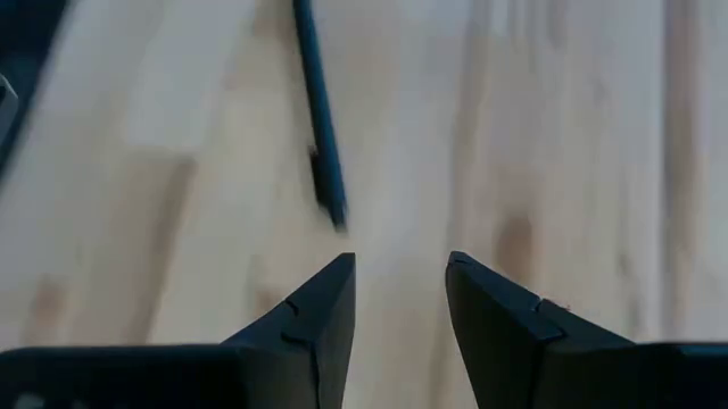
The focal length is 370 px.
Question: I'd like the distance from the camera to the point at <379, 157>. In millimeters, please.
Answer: About 177 mm from the camera.

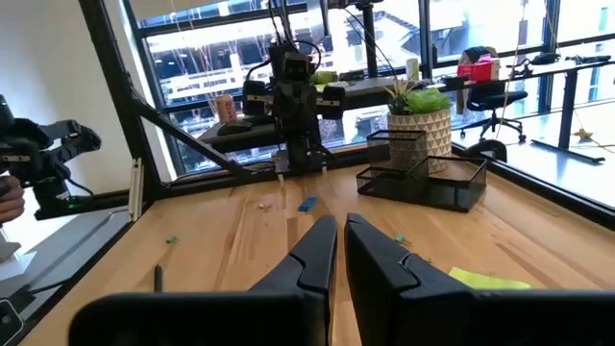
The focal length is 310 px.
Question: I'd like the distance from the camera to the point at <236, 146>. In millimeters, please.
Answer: About 1048 mm from the camera.

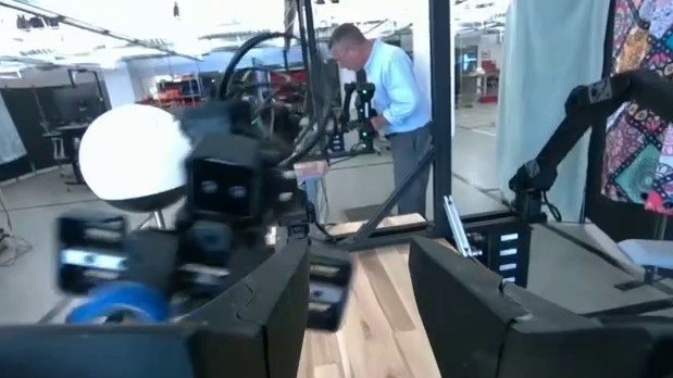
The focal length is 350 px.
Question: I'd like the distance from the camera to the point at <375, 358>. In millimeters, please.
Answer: About 535 mm from the camera.

